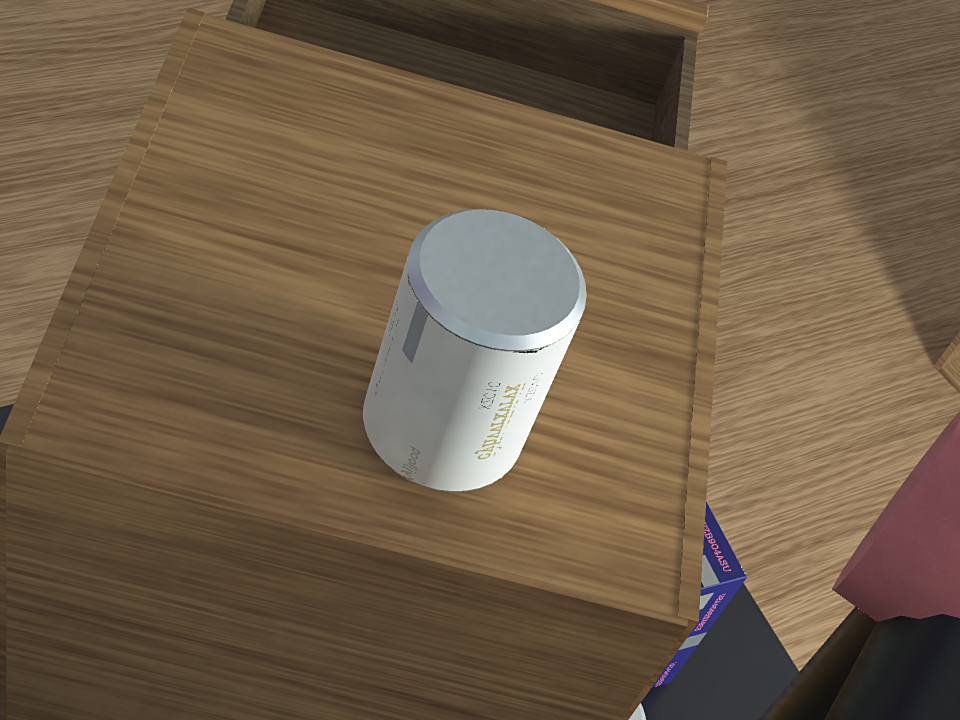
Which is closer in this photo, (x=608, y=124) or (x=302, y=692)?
(x=302, y=692)

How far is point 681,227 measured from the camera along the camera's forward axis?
819 mm

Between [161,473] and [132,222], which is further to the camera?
[132,222]

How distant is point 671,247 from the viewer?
31.81 inches

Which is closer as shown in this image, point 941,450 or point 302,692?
point 941,450

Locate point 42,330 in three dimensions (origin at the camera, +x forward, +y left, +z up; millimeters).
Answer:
(2143, 607, 41)

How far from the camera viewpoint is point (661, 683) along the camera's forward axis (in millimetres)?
1151

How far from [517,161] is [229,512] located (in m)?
0.271

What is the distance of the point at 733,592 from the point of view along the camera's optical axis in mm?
1050

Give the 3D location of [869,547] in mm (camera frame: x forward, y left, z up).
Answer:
(511, -129, -62)

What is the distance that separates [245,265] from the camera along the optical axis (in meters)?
0.732

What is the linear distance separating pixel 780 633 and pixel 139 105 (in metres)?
1.274

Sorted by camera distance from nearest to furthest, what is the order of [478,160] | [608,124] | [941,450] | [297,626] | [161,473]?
1. [941,450]
2. [161,473]
3. [297,626]
4. [478,160]
5. [608,124]

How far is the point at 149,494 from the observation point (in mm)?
650

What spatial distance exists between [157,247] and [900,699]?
1.315 feet

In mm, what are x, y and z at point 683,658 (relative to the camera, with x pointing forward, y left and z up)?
(1123, -148, -217)

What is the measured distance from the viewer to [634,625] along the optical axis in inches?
26.47

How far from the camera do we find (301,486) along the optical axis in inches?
26.15

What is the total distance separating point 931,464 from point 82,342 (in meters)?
0.372

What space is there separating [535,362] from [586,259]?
18.7 centimetres

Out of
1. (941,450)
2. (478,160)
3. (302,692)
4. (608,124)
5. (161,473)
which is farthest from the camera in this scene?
(608,124)

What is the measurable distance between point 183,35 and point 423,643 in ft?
1.137

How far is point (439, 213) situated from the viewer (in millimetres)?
783
